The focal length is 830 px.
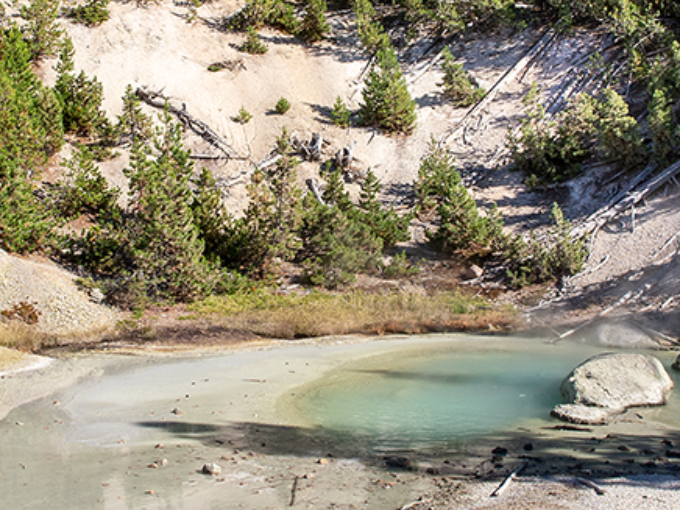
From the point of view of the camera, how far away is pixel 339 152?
3582 cm

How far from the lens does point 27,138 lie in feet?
90.9

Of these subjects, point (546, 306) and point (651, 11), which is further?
point (651, 11)

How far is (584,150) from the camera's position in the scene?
32.0 m

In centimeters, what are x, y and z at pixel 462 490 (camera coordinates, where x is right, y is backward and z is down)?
(137, -976, 261)

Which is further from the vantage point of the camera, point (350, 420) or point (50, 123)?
point (50, 123)

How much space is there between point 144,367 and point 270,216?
1039 cm

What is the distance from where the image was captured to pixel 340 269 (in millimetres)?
28205

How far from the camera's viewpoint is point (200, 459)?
11335mm

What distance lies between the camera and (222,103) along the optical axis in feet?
129

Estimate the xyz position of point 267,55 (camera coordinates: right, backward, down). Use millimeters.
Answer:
(-3775, -42324, -10400)

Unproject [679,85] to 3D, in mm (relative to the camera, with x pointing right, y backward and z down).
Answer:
(11894, -29031, -6009)

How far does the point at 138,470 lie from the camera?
10922mm

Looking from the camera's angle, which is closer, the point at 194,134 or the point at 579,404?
the point at 579,404

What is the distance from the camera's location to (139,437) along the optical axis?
12518 mm

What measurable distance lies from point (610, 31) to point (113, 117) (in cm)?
2271

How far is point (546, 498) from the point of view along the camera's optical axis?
914 cm

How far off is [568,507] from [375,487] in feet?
7.59

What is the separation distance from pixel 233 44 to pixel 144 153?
1770 centimetres

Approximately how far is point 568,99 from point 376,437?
27.6m

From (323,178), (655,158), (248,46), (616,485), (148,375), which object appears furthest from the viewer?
(248,46)

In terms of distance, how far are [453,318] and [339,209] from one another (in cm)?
698

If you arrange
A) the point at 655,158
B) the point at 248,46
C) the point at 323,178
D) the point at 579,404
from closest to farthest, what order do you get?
the point at 579,404 → the point at 655,158 → the point at 323,178 → the point at 248,46
